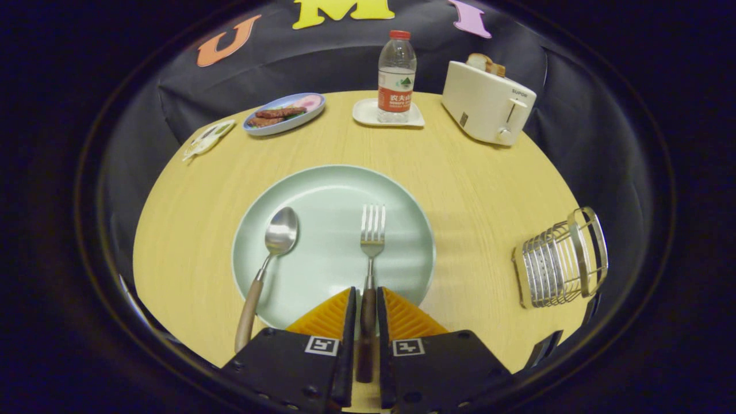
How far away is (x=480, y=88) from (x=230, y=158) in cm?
51.2

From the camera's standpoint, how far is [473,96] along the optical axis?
0.235 metres

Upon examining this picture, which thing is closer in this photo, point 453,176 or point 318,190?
point 318,190

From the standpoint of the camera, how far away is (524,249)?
0.156m

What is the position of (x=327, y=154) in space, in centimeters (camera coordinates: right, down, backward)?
(-7.4, -10.4, -28.2)

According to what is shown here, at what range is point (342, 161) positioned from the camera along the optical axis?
272 mm

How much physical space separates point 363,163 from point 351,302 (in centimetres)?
21.6

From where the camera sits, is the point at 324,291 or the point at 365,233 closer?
the point at 324,291

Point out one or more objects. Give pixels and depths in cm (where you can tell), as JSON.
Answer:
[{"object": "fork", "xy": [371, 253], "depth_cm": 18.1}, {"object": "spoon", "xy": [273, 253], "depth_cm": 17.4}, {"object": "wire holder", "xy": [560, 259]}, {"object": "plate", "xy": [399, 192], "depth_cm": 20.5}]

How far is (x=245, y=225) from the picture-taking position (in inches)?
7.03

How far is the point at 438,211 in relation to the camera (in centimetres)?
21.7

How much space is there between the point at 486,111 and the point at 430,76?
434mm

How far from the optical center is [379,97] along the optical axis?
283 mm

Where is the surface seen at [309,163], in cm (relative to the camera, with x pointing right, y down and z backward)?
(-10.1, -8.6, -27.1)

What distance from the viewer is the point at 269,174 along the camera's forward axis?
259 millimetres

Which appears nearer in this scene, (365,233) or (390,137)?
(365,233)

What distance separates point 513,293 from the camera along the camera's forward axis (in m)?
0.148

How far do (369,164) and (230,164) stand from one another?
0.947 ft
